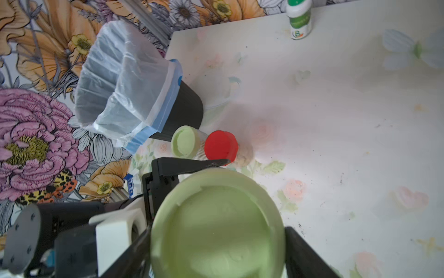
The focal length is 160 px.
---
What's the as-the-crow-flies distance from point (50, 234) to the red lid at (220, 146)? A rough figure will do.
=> About 0.25 m
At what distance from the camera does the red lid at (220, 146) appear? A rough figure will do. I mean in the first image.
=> About 0.32 m
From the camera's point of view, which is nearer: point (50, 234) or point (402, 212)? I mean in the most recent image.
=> Point (50, 234)
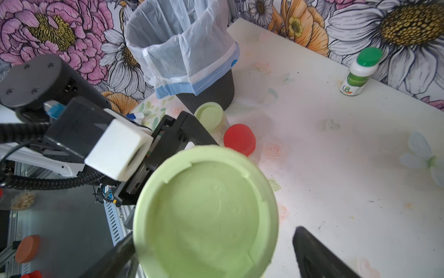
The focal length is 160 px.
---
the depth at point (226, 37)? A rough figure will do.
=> About 0.35 m
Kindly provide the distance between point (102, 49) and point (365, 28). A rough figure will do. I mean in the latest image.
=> About 0.79 m
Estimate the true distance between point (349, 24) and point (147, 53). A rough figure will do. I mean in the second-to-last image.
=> About 0.45 m
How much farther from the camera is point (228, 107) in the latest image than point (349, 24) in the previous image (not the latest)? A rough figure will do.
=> 0.18 m
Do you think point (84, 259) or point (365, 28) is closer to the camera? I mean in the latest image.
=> Point (365, 28)
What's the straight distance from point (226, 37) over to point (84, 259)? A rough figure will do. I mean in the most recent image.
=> About 0.71 m
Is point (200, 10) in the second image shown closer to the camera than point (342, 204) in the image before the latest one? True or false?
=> False
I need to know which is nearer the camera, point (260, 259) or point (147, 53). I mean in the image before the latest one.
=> Point (260, 259)
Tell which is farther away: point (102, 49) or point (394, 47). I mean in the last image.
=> Point (102, 49)
